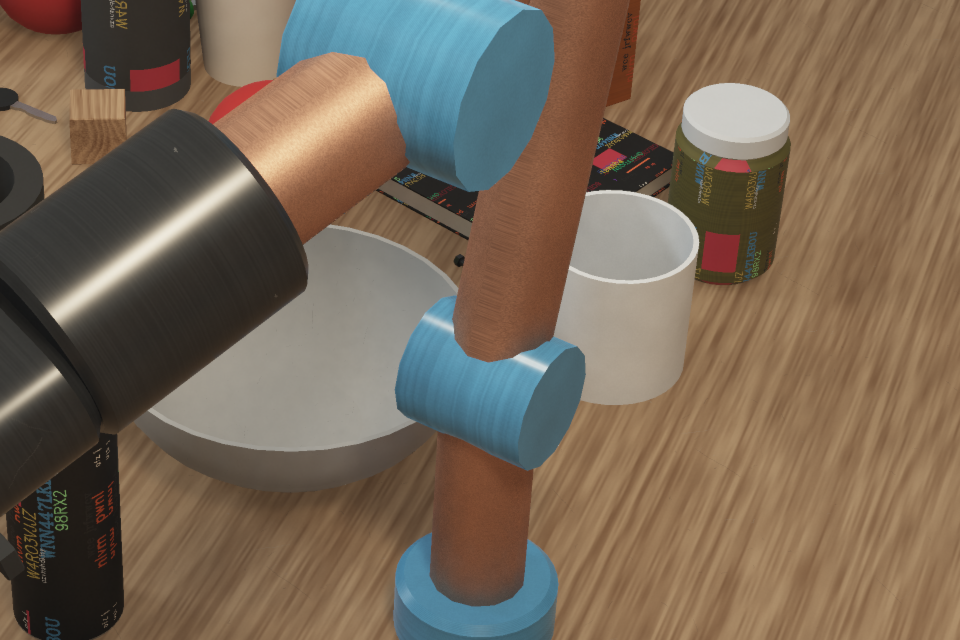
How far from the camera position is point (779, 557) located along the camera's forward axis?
1324 mm

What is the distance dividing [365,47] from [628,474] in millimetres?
612

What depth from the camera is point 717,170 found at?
1.45 m

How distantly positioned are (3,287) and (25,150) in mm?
753

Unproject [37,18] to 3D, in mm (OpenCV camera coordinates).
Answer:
(-279, -190, 1648)

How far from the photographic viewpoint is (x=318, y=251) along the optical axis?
4.680 feet

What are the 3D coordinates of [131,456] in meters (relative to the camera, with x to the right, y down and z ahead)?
(-0.181, 0.071, 1.360)

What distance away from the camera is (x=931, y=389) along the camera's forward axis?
4.723 ft

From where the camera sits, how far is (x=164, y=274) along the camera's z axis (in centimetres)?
75.0

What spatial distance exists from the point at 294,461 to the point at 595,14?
30.4 cm

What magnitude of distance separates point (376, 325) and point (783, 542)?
0.833 ft

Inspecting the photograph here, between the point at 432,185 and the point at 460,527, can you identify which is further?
the point at 432,185

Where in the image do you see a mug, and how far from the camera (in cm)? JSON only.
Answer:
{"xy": [629, 314], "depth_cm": 137.7}

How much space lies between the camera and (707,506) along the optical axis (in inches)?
53.25

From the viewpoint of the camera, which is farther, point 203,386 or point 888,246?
point 888,246

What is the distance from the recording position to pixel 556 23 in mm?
1089

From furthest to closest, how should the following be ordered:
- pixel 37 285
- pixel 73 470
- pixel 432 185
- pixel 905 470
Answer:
1. pixel 432 185
2. pixel 905 470
3. pixel 73 470
4. pixel 37 285

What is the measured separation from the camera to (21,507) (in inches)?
47.11
